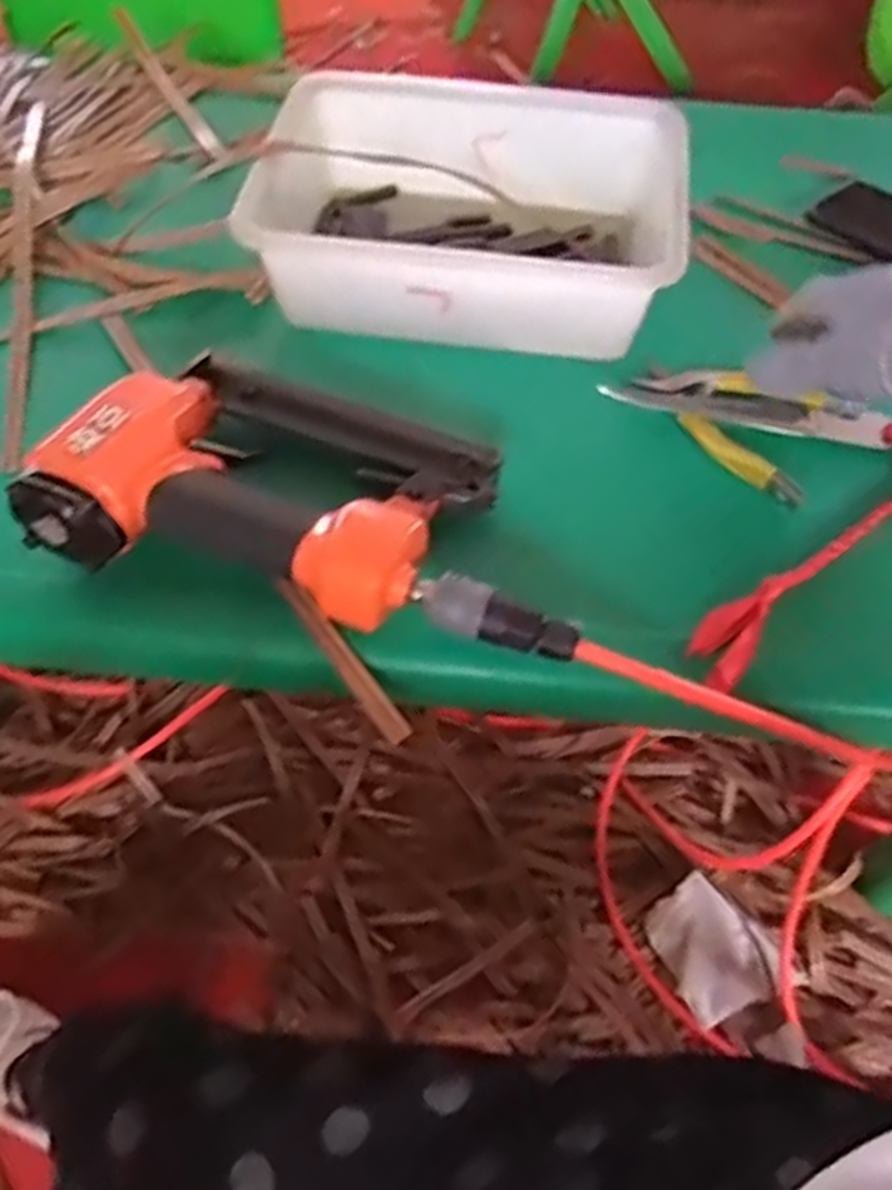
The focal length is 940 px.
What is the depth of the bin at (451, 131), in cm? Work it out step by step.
Edges: (235, 198), (689, 241)
Real size ≈ 31.7 cm
Size in the image = √((689 - 235)² + (241 - 198)²) = 456 px
Depth = focal length · real size / size in the image = 940 · 31.7 / 456 = 65.3 cm
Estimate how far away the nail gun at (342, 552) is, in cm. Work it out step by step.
Edges: (7, 498), (577, 632)
Real size ≈ 32.0 cm
Size in the image = √((577 - 7)² + (632 - 498)²) = 586 px
Depth = focal length · real size / size in the image = 940 · 32.0 / 586 = 51.3 cm
